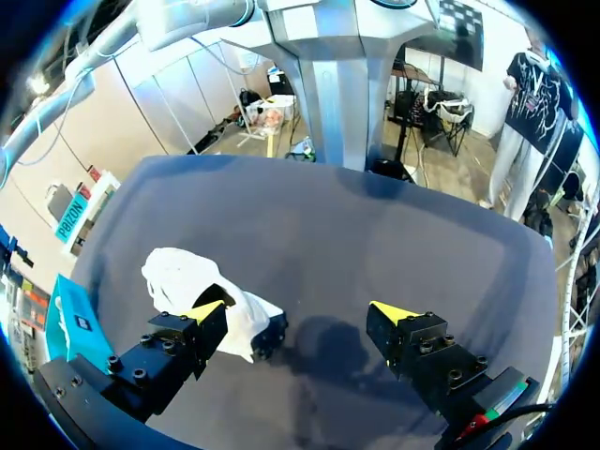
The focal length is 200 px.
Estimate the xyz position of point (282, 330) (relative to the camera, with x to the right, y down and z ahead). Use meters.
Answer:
(-0.022, 0.141, 0.252)

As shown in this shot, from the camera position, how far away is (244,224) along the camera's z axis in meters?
0.38

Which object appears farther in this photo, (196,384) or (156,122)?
(156,122)

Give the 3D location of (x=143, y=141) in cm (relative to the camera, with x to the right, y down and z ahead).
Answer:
(-161.0, -92.3, 144.2)

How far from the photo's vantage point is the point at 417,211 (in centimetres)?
32.7

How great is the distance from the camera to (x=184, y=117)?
1787mm

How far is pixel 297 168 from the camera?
1.450ft

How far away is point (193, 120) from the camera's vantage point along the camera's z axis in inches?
75.78

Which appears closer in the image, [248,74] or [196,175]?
[196,175]

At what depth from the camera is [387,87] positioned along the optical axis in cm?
49.5

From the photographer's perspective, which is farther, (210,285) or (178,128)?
(178,128)

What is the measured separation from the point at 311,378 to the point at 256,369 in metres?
0.08

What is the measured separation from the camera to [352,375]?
20.9 cm

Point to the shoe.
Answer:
(192, 287)

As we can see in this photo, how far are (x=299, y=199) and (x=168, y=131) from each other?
2.18 metres

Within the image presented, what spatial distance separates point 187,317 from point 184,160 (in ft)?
2.24

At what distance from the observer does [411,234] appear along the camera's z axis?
30.5 cm

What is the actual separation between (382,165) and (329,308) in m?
0.95
